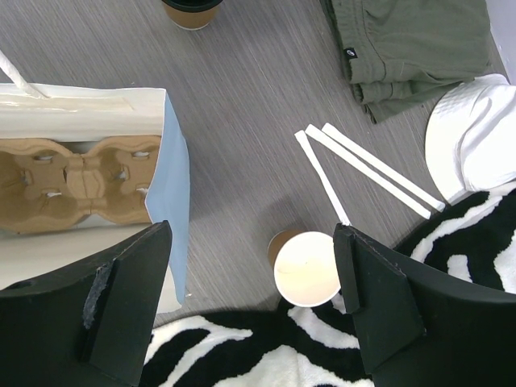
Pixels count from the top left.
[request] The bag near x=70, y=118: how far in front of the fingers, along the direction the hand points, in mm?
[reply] 105
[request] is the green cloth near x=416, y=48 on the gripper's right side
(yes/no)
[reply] yes
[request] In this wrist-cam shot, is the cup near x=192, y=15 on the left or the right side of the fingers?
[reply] left
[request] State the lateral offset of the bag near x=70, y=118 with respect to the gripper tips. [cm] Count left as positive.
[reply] +13.5
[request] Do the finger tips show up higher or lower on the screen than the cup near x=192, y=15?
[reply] lower
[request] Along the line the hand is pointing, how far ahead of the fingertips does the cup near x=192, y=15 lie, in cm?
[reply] 29.1
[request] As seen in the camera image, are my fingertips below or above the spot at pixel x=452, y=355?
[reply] above
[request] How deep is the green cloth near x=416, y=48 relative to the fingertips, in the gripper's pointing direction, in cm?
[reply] 33.8
